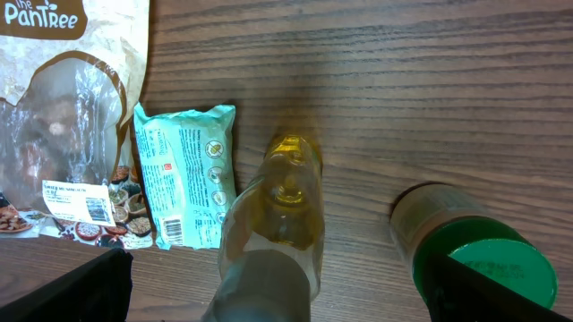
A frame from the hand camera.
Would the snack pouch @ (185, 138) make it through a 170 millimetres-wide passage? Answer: Yep.
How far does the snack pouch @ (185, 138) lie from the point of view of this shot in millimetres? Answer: 206
